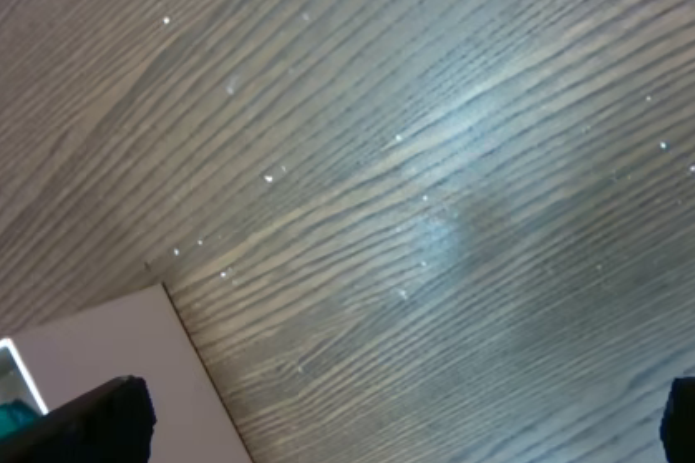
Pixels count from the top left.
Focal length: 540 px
Operator: How far is the box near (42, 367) laterally from where the fingertips are, in mm? Return JSON. Positive means right.
Robot: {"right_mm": -157}
Operator: What's the approach distance from the fingertips to the box, in mm? Return JSON.
Robot: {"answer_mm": 111}
